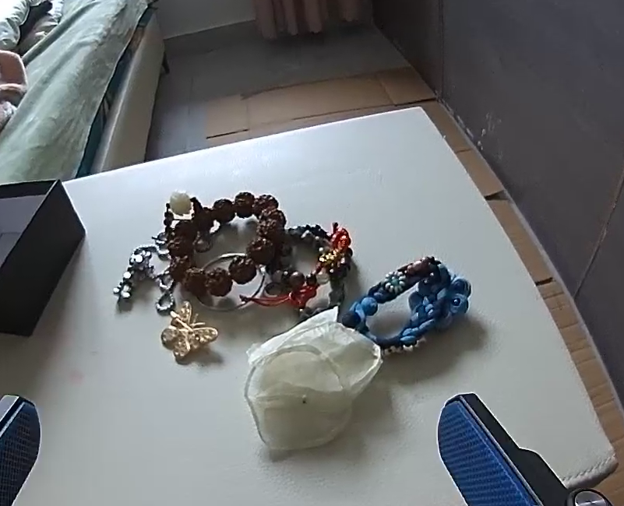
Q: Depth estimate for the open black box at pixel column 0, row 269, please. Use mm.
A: about 270 millimetres
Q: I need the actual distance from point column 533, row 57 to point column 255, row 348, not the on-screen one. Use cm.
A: about 77.5 centimetres
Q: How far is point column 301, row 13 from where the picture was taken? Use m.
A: about 1.606 metres
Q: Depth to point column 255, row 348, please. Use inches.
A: about 10.9 inches
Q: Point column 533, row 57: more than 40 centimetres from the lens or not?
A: yes
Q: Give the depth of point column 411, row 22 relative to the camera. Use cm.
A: about 135.3 centimetres
